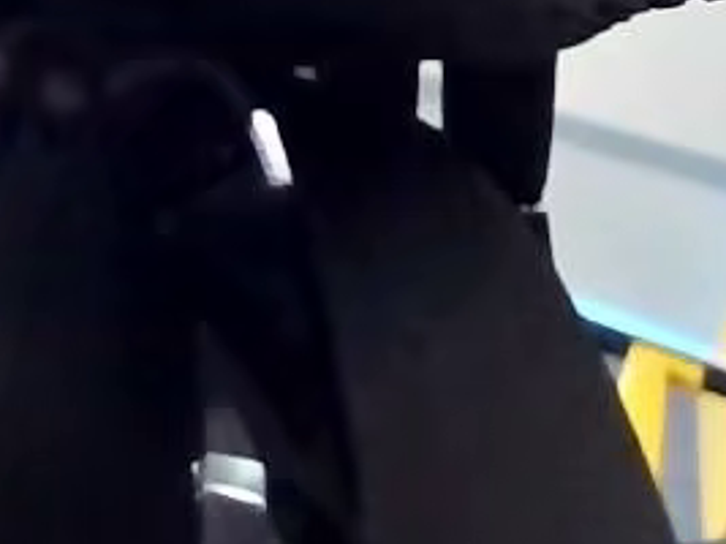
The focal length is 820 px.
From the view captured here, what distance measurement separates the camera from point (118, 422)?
6.4 centimetres

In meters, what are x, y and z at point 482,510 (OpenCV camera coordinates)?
(0.008, 0.017, 0.062)

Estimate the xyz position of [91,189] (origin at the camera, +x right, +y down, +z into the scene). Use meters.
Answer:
(-0.020, -0.006, 0.058)

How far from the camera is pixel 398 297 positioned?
0.07 m

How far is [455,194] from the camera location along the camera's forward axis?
74 mm

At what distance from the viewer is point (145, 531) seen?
0.230 ft

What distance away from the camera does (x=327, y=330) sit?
6.5cm

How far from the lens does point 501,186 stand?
0.09m

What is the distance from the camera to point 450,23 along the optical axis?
2.41 inches

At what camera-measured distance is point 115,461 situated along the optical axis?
65 mm

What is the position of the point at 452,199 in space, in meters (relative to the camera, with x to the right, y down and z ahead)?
(0.008, -0.006, 0.073)

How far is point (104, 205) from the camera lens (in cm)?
5.9
